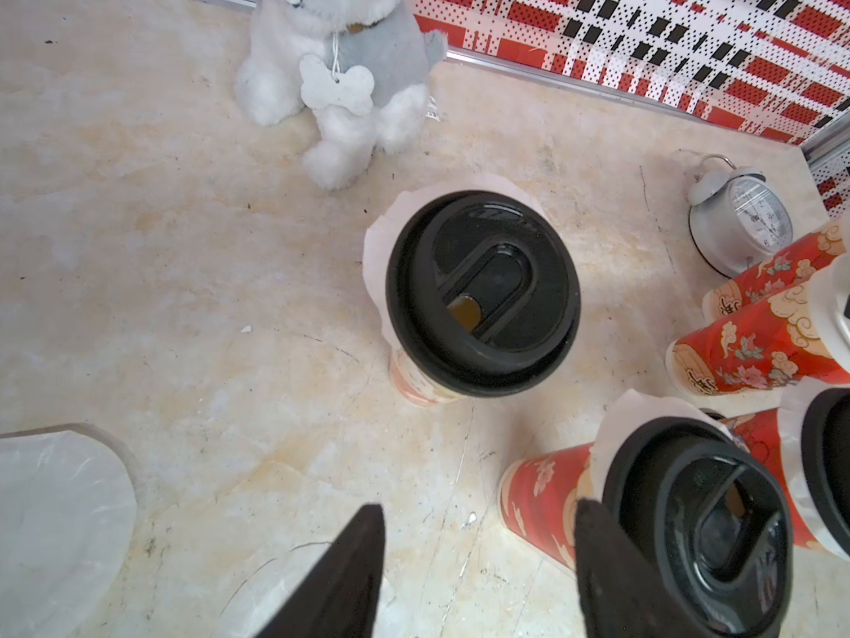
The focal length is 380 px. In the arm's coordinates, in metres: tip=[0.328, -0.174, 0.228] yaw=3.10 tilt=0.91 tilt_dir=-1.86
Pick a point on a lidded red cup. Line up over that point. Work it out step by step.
Lidded red cup: at (541, 500)
Where the gripper would land: (388, 493)
Offset right in the picture: about 0.080 m
Offset up in the picture: about -0.002 m
Picture right, in the arm's axes = (cos(yaw), sin(yaw)) = (cos(3.10), sin(3.10)) = (-0.999, 0.042)
Picture up, in the arm's axes = (-sin(yaw), cos(yaw)) = (-0.042, -0.999)
Move = offset right * picture right + offset up * picture up = 0.080 * (-0.999, 0.042) + (-0.002) * (-0.042, -0.999) = (-0.080, 0.005) m
Target = tip + move = (0.328, -0.174) + (-0.080, 0.005) = (0.248, -0.169) m
Distance to move = sqrt((-0.080)^2 + 0.005^2) = 0.080 m
Lined up already (within 0.02 m)? 0.080 >= 0.02, so no
